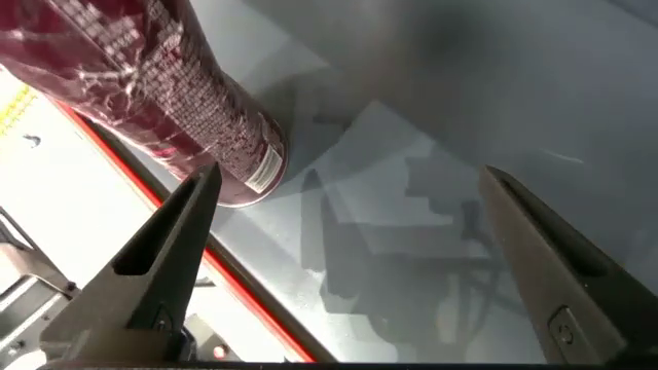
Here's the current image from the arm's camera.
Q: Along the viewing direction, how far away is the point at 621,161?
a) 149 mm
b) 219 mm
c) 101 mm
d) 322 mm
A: b)
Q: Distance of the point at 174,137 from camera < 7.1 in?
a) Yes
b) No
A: a)
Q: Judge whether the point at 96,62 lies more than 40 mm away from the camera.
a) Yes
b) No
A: a)
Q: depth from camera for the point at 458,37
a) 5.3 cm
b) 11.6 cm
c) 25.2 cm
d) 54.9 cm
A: c)
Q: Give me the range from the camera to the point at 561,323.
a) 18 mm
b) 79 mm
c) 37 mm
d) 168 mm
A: b)
